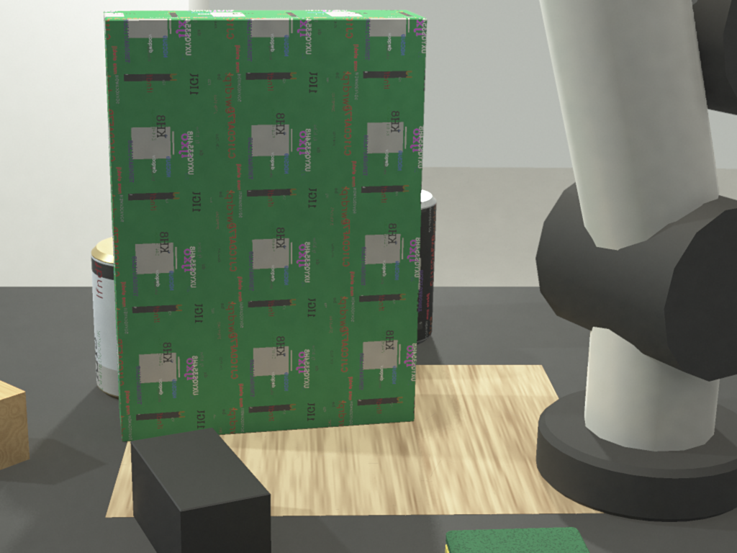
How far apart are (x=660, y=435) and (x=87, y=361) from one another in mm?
464

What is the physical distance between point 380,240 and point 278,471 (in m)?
0.169

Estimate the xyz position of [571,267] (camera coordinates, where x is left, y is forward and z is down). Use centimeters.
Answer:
(-12.5, 79.9, -0.6)

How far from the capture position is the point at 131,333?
0.859 metres

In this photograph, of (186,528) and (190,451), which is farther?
(190,451)

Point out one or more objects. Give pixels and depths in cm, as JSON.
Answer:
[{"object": "box", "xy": [265, 217], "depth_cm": 85.5}]

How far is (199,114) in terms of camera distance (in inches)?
32.54

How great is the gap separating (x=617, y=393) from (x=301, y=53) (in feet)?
0.958

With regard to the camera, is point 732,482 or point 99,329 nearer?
point 732,482

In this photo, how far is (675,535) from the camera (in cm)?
76.9

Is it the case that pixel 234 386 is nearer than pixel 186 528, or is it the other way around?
pixel 186 528

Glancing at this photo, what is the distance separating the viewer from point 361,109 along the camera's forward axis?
2.783ft

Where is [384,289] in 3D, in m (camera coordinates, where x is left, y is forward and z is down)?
(-0.011, 0.888, 0.009)

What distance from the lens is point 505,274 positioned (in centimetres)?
400.0

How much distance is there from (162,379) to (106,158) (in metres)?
1.542

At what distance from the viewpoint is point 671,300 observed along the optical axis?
2.411 ft

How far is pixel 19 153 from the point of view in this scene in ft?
7.675

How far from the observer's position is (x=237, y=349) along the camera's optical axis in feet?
2.881
